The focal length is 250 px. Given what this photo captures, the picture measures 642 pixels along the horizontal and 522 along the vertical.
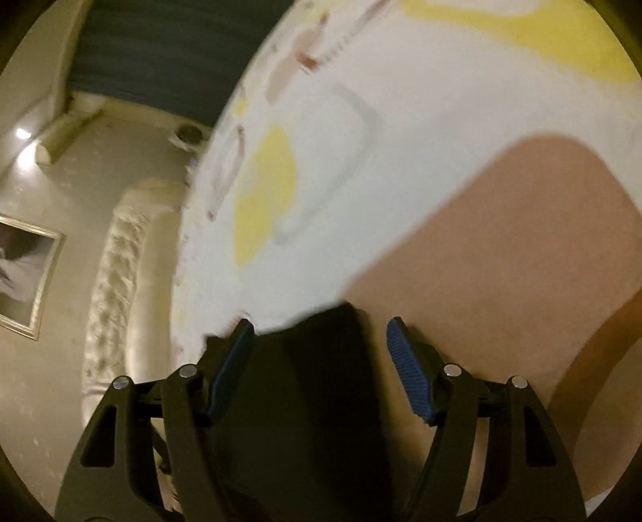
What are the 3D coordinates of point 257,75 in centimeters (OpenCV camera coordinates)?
(-22.8, -64.5, 67.9)

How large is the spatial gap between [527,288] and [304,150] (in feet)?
0.753

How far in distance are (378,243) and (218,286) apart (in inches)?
13.38

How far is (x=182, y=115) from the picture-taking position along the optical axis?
7.483ft

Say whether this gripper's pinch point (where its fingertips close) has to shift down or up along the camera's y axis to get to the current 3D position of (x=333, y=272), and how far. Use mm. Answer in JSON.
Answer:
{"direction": "up", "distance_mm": 26}

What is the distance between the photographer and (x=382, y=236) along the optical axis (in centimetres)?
14.2

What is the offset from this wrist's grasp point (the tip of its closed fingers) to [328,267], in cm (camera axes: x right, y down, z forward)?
(0.4, -3.0, 4.8)

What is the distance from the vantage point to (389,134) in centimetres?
14.9

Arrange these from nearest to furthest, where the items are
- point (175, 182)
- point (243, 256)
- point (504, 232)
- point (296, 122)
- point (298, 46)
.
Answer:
point (504, 232), point (296, 122), point (243, 256), point (298, 46), point (175, 182)

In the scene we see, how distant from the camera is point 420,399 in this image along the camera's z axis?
6.8cm

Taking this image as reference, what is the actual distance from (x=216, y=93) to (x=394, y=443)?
3068 millimetres

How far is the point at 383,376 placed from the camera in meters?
0.121

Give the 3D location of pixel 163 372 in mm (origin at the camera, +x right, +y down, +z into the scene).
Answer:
(-797, 580, 966)

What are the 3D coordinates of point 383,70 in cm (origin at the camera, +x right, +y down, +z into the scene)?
(5.2, -15.8, 16.0)

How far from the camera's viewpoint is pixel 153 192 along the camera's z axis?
1.523 m

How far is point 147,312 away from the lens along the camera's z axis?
1095mm

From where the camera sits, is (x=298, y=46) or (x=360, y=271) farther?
(x=298, y=46)

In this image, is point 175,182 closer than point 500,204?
No

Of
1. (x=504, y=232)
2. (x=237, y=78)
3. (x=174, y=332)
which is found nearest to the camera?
(x=504, y=232)

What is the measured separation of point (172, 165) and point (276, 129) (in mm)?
2461

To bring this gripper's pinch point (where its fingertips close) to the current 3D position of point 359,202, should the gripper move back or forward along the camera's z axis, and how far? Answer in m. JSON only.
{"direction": "forward", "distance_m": 0.033}

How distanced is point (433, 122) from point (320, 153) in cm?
11.6

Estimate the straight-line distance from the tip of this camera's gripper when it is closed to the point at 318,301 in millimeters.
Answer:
49

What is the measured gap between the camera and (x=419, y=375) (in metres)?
0.073

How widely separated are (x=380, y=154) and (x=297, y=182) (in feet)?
0.353

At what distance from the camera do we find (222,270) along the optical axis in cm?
40.2

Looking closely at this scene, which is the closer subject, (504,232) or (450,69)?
(504,232)
